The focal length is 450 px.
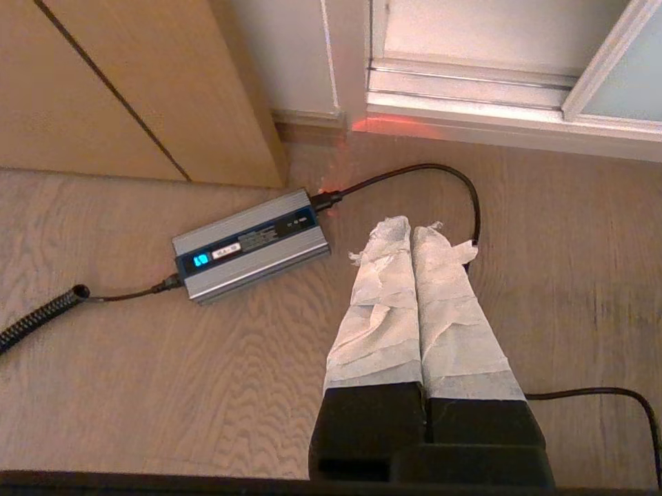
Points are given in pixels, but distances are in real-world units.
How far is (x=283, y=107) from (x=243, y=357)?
0.42 m

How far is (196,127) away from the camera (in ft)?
2.04

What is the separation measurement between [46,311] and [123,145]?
11.52 inches

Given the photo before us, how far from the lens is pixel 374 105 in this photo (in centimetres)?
77.2

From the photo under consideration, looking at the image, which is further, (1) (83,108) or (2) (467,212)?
(2) (467,212)

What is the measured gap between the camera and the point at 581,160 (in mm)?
783

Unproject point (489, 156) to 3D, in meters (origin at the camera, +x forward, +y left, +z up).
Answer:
(0.797, -0.285, 0.165)

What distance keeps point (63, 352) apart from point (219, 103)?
0.49 metres

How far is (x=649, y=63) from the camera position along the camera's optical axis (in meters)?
0.60

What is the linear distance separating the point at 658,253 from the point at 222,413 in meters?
0.76

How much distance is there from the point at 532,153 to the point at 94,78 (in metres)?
0.69

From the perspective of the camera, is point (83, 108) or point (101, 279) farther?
point (101, 279)

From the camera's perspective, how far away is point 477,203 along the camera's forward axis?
771 mm

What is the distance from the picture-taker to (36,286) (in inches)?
30.69

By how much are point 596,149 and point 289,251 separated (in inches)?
22.32

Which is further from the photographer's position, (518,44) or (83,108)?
(518,44)

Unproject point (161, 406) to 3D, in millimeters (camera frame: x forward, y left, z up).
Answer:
(711, 261, -245)

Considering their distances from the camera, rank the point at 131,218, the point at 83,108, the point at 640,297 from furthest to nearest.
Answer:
the point at 131,218 → the point at 640,297 → the point at 83,108

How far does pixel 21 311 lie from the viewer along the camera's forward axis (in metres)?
0.77

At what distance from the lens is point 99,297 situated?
761 mm

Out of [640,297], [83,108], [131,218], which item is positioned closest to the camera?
[83,108]

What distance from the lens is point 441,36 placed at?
0.79 meters

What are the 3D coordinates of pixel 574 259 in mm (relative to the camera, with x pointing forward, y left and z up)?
(729, -408, -19)
